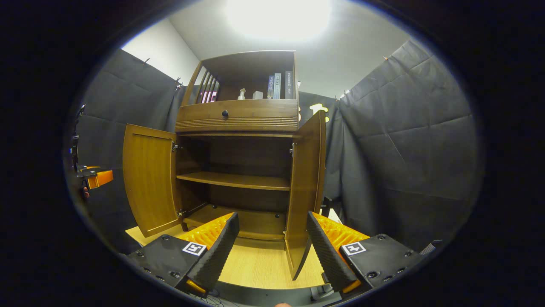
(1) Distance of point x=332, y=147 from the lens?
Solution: 121 centimeters
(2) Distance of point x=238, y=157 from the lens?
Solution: 88 centimeters
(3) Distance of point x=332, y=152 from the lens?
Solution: 120 centimeters
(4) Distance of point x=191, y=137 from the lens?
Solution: 64 centimeters
